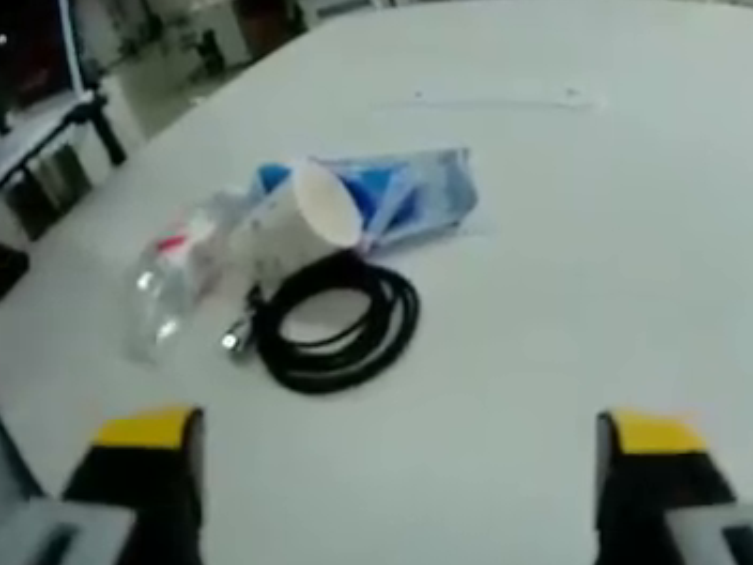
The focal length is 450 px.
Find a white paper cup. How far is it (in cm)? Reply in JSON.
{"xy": [309, 219], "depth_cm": 27.9}
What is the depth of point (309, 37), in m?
1.06
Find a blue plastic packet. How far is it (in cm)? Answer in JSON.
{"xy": [407, 193], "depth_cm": 36.6}
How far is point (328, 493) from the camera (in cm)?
20.5
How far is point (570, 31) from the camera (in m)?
0.68
